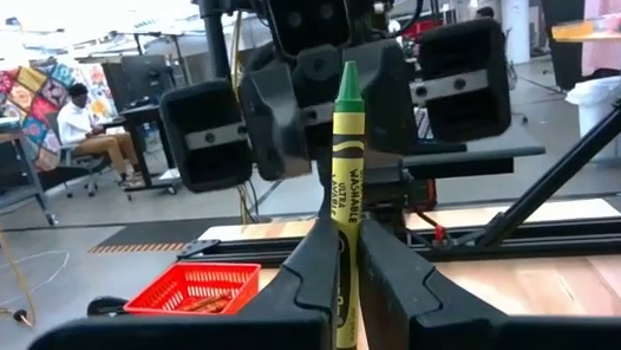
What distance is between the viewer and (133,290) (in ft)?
7.765

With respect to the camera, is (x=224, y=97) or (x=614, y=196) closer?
(x=224, y=97)

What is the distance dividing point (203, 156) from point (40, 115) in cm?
545.5

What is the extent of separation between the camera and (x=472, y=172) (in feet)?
2.711

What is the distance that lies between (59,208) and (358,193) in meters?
5.206

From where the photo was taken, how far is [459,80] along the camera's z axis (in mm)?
198

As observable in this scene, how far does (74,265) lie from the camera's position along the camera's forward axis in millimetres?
2884

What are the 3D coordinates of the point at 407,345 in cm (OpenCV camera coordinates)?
(1.5, 2.7, 6.0)

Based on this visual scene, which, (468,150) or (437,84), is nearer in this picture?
(437,84)

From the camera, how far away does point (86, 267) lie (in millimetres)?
2800

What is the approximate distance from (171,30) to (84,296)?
144.18 inches

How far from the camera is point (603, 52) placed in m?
3.361

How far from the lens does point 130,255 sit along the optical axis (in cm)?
286.7

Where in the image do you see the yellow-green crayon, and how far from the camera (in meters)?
(345, 190), 0.098 meters

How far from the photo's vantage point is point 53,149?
4628mm

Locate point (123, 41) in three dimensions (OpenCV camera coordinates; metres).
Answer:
(-2.425, -1.723, 4.920)

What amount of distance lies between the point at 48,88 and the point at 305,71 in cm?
559.9

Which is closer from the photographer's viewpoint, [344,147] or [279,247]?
[344,147]
